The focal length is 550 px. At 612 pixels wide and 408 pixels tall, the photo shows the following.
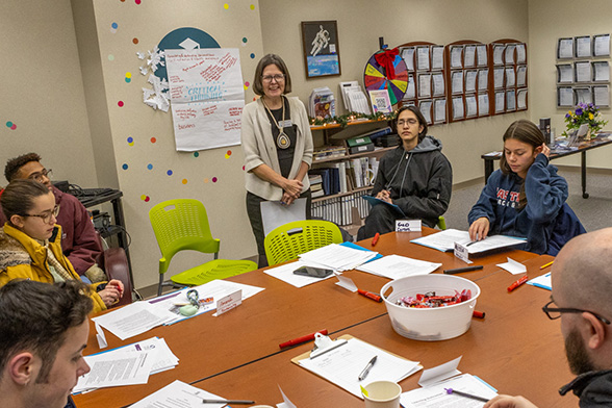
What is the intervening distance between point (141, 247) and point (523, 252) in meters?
2.96

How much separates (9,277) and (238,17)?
2914mm

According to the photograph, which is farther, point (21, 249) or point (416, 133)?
point (416, 133)

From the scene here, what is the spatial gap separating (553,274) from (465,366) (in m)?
0.53

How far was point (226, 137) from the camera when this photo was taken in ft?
14.9

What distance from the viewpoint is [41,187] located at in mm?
2412

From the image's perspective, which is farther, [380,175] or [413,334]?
[380,175]

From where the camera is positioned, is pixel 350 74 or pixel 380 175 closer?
pixel 380 175

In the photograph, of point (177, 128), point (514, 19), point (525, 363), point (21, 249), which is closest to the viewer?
point (525, 363)

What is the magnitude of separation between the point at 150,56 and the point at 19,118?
1.06m

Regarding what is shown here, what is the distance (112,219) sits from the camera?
4333 mm

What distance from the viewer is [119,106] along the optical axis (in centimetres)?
403

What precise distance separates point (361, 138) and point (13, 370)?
15.0ft

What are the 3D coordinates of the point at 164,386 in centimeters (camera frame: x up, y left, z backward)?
(-51, 39, -155)

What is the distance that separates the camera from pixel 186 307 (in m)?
2.05

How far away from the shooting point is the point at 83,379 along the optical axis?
1.65 m

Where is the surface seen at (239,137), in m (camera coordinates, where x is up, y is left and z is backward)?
(0.56, 0.55, -4.61)

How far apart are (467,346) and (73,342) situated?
3.52ft

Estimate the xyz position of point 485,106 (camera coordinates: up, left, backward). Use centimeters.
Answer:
(129, -238, -714)

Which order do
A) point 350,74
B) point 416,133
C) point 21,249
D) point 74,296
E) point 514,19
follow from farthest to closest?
point 514,19, point 350,74, point 416,133, point 21,249, point 74,296

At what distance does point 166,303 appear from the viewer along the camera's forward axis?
7.14 ft

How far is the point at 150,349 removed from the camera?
5.87 ft

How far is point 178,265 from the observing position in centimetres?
458
